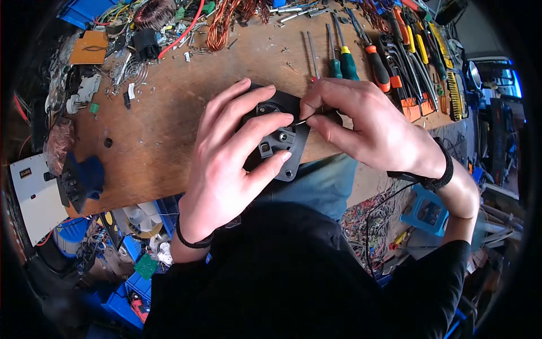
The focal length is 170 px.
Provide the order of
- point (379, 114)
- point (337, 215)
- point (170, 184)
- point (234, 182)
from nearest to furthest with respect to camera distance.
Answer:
1. point (379, 114)
2. point (234, 182)
3. point (170, 184)
4. point (337, 215)

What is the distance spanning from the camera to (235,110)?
15.9cm

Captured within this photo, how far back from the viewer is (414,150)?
12.7cm

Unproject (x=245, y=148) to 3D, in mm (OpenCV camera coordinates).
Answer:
(-18, -17, 152)

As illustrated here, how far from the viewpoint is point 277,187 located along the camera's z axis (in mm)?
481

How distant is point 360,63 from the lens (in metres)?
0.27

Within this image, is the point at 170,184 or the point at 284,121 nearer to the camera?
the point at 284,121

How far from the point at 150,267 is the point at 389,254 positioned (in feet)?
6.34

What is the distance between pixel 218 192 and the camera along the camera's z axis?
0.16m

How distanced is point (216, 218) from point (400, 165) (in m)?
0.20

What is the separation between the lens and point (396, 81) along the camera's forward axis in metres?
0.25

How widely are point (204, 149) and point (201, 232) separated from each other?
0.339 ft

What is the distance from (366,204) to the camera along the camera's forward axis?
1119 millimetres

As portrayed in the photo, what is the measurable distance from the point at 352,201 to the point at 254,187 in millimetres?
1144

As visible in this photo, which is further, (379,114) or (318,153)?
(318,153)

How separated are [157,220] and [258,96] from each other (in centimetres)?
78.1

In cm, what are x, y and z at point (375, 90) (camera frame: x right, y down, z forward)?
(10.4, -7.3, 12.7)

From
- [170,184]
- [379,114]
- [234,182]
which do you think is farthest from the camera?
[170,184]

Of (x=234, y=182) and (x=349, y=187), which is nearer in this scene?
(x=234, y=182)

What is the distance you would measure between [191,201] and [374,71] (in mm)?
400

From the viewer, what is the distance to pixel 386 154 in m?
0.14

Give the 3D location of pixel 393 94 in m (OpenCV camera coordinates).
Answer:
(0.278, -0.161, 0.276)

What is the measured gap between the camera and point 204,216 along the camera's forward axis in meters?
0.17
